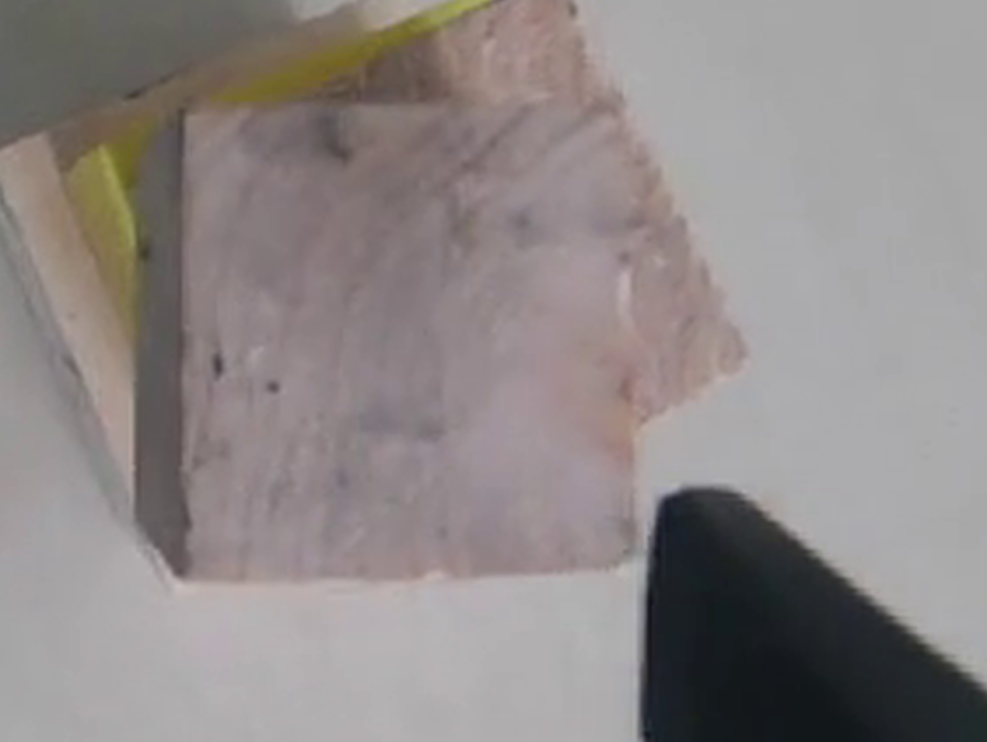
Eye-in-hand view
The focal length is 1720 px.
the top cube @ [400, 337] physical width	43 mm
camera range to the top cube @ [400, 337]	144 mm
